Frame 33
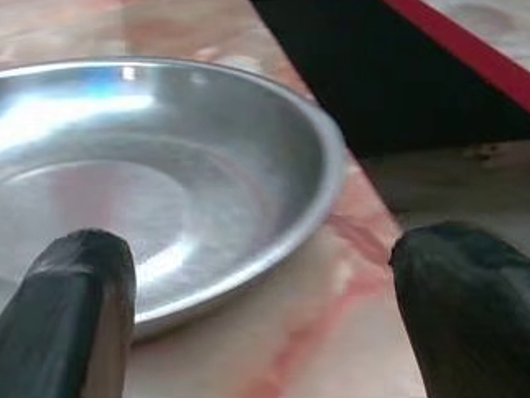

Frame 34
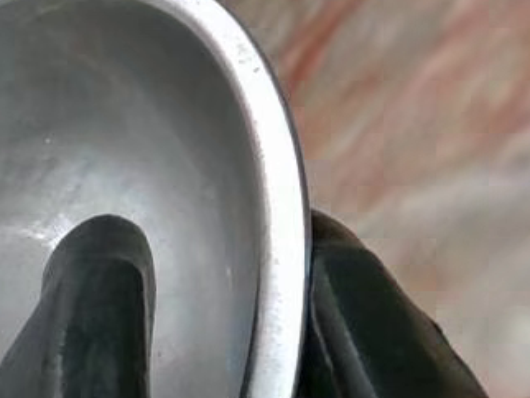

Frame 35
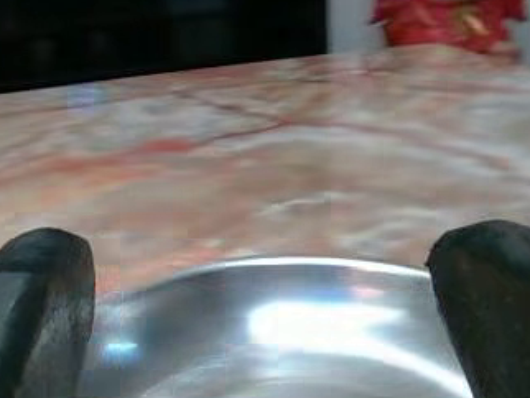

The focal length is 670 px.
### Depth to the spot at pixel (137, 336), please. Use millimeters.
about 238 mm

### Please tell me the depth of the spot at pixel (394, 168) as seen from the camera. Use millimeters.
about 479 mm

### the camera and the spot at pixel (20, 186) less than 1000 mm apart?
yes

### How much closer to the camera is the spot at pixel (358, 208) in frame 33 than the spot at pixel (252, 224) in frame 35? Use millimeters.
140 mm

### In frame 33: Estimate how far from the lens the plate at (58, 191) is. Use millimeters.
about 249 mm

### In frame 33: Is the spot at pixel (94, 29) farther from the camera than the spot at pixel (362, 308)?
yes

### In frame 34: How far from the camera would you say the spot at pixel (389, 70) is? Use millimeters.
about 343 mm

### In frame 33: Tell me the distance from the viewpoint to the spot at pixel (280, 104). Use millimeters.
about 252 mm

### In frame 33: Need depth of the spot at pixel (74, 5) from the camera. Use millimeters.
about 539 mm

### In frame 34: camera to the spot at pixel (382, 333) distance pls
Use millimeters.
about 68 mm

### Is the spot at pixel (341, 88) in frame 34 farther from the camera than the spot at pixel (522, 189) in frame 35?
no

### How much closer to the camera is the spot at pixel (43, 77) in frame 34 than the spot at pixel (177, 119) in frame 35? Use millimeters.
510 mm

